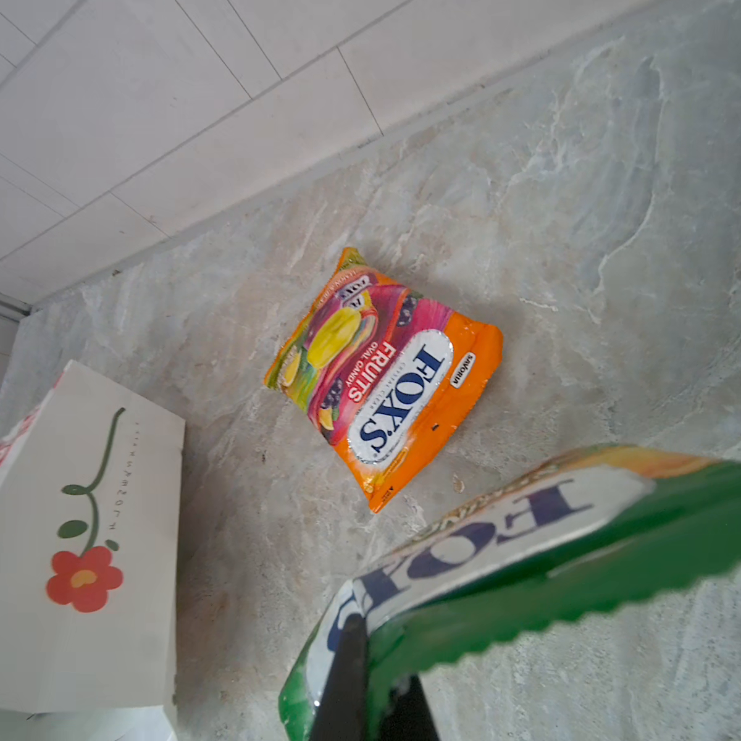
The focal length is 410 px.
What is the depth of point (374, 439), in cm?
28.3
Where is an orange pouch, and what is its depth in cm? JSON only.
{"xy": [386, 366], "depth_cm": 28.9}
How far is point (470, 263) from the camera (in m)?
0.317
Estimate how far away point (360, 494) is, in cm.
31.0
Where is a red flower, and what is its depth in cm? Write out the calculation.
Location: (81, 582)
Edges: (81, 556), (88, 612)
Size in the image = √((88 − 81)² + (612 − 556)²) = 56 px
Actual size ≈ 3.2 cm
Distance = focal length × actual size / size in the image = 410 × 3.2 / 56 = 23.4 cm
